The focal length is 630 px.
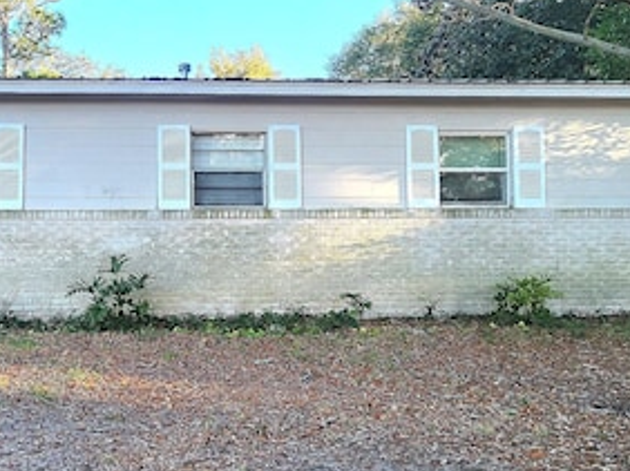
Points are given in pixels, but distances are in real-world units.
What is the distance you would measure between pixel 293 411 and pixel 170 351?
2207 millimetres

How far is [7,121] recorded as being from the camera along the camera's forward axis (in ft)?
23.3

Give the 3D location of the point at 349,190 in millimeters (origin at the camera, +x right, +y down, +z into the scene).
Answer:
(366, -589, 8545)

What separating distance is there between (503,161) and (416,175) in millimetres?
1268

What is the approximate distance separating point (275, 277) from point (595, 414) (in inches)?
166

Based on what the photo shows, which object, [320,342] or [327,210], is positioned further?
[327,210]

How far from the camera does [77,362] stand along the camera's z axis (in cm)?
531

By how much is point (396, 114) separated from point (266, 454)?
613cm

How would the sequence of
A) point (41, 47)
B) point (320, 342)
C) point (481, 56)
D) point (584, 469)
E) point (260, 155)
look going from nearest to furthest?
1. point (584, 469)
2. point (320, 342)
3. point (260, 155)
4. point (481, 56)
5. point (41, 47)

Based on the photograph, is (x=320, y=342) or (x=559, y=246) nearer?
(x=320, y=342)

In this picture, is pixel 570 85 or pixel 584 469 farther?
pixel 570 85

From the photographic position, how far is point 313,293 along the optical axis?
8.31 m

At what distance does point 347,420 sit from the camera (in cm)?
412

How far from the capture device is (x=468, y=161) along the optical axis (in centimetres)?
916

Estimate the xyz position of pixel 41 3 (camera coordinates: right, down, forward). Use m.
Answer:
(-9.35, -8.05, 19.96)

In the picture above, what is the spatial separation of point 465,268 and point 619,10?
523cm

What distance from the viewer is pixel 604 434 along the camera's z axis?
4.21m

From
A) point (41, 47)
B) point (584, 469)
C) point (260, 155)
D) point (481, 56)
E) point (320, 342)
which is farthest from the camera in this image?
point (41, 47)

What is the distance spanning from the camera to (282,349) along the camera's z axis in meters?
6.43

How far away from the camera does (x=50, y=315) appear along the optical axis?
724 centimetres

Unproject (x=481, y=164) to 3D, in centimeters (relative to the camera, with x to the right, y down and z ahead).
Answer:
(208, -97, 923)

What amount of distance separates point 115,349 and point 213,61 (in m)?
26.0

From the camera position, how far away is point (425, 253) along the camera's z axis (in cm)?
876
